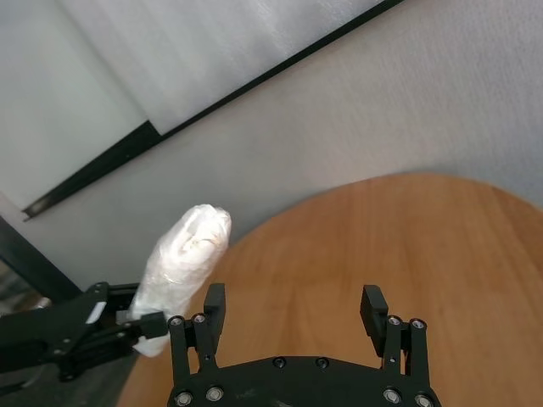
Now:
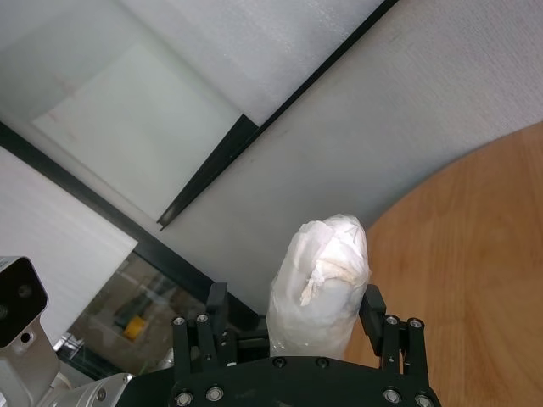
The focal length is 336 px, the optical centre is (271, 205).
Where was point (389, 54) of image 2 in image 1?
[275, 105]
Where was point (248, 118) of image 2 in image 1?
[152, 125]
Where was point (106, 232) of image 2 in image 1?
out of view
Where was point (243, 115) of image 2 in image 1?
[147, 121]
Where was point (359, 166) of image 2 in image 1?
[241, 188]
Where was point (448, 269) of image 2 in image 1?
[287, 272]
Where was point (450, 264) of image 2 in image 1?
[289, 269]
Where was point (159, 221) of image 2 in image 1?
[25, 211]
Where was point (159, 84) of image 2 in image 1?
[67, 69]
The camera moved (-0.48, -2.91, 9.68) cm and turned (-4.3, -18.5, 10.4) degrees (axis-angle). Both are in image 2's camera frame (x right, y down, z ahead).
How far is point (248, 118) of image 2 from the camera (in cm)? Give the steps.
Match in image 1: (152, 125)
Lens distortion: small
Without the rotation = (152, 125) rotated by (4.3, 18.5, -10.4) degrees = (250, 116)
Shift in x = 250 - 248 = 2 px, too small to triangulate
Estimated depth: about 69.5 cm
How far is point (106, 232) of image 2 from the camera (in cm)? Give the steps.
Match in image 1: out of view, so can't triangulate
Estimated depth: about 211.9 cm
